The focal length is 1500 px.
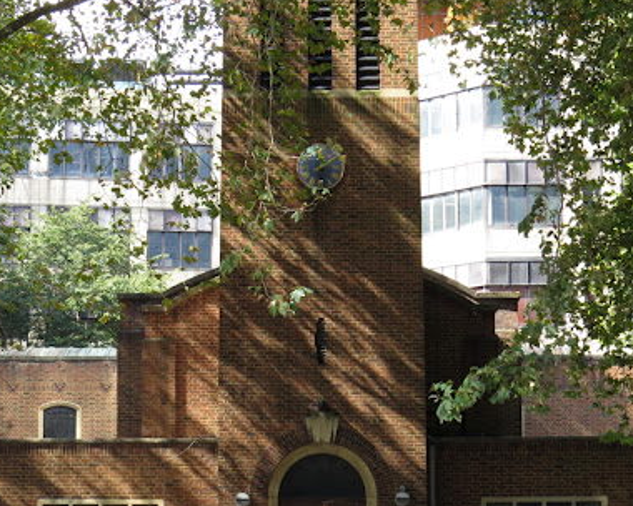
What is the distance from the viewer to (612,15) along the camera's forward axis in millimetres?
18950

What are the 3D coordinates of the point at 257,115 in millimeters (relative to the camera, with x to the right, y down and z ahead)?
(-800, -1859, 20299)

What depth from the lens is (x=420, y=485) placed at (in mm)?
27078

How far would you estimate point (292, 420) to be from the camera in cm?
2705

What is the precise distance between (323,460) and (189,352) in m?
5.98

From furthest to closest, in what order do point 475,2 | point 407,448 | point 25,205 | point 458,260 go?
point 25,205 → point 458,260 → point 407,448 → point 475,2

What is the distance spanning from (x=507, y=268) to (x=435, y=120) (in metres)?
7.02

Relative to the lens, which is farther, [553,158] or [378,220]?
[378,220]

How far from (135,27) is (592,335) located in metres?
8.64

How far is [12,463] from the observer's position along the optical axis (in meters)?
28.6

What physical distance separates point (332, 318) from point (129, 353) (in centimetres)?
1060

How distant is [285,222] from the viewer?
2694 cm

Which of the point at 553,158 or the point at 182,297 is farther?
the point at 182,297

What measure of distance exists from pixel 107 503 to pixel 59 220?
3695 centimetres

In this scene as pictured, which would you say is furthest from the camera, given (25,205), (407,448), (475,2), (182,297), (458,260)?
(25,205)

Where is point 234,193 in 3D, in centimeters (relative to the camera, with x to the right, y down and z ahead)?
(-115, -83, 2098)

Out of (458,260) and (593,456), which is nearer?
(593,456)

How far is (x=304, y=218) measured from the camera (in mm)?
27084

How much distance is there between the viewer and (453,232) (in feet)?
204

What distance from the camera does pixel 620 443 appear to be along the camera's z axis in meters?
28.0

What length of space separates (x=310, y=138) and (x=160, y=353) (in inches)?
299

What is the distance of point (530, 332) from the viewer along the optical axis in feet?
60.4

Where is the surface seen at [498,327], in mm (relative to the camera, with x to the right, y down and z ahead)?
(5737, 2332, 47003)
